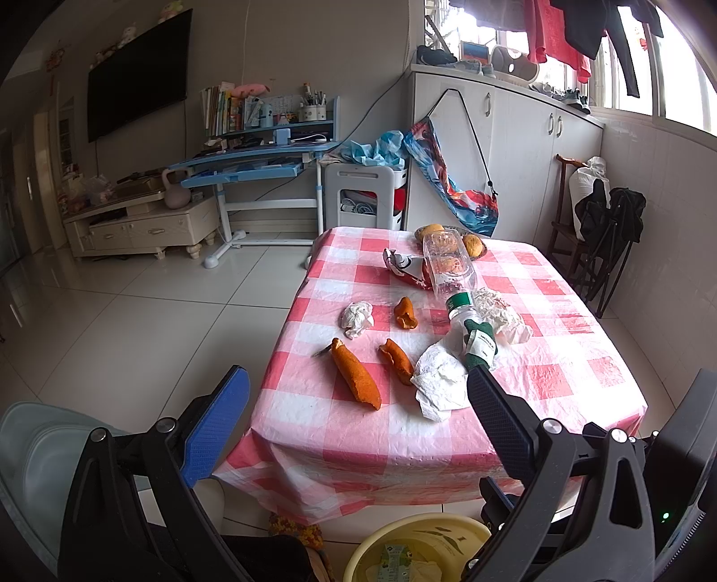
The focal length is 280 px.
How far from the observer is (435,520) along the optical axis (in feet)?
0.92

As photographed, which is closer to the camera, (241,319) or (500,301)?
(500,301)

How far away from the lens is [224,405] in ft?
0.28

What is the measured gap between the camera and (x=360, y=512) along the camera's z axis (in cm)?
47.3

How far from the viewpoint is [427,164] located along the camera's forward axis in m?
1.19

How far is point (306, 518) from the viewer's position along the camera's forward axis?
1.021 ft

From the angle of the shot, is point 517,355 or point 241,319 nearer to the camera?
point 517,355

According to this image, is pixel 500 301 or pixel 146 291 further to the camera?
pixel 146 291

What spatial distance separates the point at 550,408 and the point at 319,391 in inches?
10.22

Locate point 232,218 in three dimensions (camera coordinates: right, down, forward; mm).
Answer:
(-821, -479, 1662)

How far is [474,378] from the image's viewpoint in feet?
0.33

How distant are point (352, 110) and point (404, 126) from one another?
0.31 metres

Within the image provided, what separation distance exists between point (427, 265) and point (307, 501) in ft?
1.23

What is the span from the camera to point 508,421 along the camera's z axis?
0.07 metres

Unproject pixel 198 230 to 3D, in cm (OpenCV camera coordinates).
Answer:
(-91.9, -35.0, 139.6)

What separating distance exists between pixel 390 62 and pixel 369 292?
4.769 ft

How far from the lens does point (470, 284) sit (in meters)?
0.35

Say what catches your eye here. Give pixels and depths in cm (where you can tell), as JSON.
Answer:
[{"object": "dark television", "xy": [137, 76]}, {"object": "cream cabinet", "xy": [144, 228], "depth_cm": 132.3}, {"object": "blue desk", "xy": [260, 166], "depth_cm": 103.8}, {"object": "glossy white tiled floor", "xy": [148, 314], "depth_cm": 102.7}]
